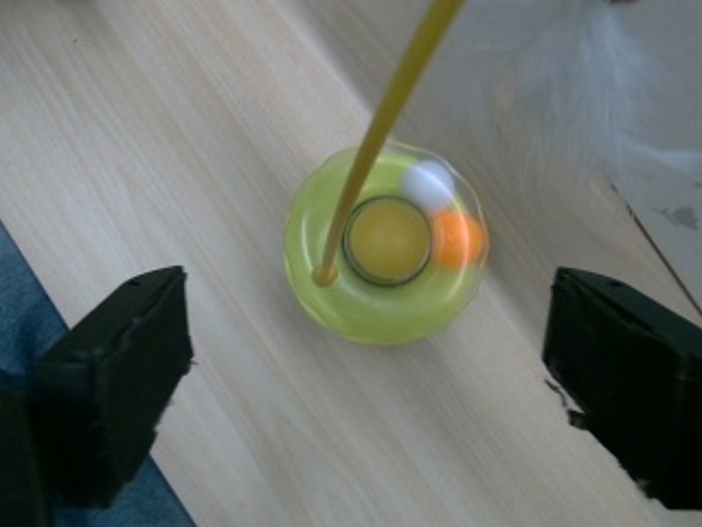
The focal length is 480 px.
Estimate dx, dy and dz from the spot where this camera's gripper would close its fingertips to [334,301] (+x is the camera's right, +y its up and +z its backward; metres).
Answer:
(-0.010, -0.009, -0.086)

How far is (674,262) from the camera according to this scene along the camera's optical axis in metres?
0.247

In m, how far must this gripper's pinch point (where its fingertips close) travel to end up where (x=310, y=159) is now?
0.156

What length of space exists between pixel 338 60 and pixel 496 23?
90 millimetres

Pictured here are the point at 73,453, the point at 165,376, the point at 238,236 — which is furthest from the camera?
the point at 238,236

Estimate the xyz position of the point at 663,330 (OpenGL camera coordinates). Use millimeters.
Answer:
(47, -10, -73)

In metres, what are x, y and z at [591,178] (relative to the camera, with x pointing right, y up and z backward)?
(0.128, 0.045, -0.261)

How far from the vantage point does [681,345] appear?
0.069 m

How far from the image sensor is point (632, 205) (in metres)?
0.252

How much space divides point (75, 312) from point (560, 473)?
0.262m

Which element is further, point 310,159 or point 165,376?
point 310,159

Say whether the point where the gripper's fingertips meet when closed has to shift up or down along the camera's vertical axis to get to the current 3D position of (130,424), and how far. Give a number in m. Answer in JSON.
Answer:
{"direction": "down", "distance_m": 0.018}

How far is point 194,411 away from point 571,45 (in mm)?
276

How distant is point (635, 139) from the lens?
0.225m

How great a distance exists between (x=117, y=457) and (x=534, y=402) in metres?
0.227

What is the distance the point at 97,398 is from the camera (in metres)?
0.062

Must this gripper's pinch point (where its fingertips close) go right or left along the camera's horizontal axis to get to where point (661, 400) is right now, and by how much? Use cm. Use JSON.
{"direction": "right", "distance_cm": 4.2}

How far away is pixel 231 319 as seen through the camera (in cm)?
24.4

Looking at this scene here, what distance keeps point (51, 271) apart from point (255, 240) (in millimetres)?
109

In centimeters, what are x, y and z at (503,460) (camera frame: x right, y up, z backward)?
(7.7, -10.0, -24.6)

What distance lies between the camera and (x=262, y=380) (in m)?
0.242

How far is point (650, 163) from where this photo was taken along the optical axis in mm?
225

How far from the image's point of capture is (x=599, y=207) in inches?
10.25

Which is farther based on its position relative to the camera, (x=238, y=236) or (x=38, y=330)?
(x=38, y=330)

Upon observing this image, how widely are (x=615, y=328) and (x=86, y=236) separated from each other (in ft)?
0.810

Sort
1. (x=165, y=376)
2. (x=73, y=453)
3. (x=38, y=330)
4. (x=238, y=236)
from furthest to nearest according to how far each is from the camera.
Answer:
1. (x=38, y=330)
2. (x=238, y=236)
3. (x=165, y=376)
4. (x=73, y=453)

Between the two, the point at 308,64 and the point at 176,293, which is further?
the point at 308,64
